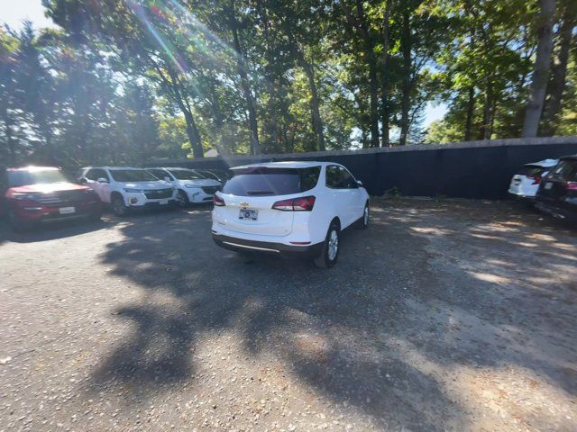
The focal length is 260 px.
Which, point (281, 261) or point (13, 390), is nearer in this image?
point (13, 390)

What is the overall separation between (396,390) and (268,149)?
24981mm

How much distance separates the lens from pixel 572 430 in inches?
68.4

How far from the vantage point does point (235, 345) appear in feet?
8.71

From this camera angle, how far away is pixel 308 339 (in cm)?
271

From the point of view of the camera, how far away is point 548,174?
6.04m

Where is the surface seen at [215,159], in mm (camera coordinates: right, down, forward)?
(-4960, -3851, 17594)

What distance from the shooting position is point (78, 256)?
5.23 metres

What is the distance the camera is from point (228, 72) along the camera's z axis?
1741 centimetres

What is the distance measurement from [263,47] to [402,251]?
1555cm

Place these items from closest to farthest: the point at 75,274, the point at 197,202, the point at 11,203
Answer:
the point at 75,274, the point at 11,203, the point at 197,202

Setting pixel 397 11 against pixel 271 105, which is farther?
pixel 271 105

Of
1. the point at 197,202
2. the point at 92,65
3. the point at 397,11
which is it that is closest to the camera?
the point at 197,202

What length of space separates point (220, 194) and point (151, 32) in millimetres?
17267

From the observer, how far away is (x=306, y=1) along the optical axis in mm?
13406

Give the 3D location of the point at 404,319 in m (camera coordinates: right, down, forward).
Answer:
(1.35, 1.20, 3.00)

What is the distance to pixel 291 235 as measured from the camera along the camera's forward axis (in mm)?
3691

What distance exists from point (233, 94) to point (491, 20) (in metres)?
15.2

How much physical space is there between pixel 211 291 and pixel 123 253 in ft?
9.32

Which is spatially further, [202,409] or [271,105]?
[271,105]

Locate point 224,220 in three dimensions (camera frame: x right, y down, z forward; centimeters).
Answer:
(-104, 7, 421)

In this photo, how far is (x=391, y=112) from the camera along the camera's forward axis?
15.4 metres

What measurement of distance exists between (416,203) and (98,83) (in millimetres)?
19370
